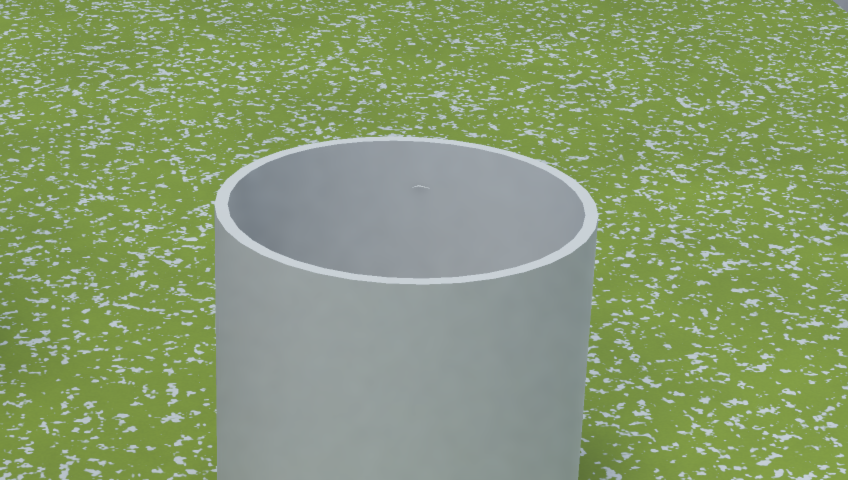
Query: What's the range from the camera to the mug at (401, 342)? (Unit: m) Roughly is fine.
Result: 0.41 m
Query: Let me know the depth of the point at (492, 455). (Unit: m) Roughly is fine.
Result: 0.43 m
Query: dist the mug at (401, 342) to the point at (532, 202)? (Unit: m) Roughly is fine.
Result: 0.08 m
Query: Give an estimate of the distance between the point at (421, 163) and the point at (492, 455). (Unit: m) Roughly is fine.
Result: 0.09 m
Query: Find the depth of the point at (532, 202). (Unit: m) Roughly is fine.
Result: 0.47 m
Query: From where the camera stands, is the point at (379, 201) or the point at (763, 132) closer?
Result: The point at (379, 201)
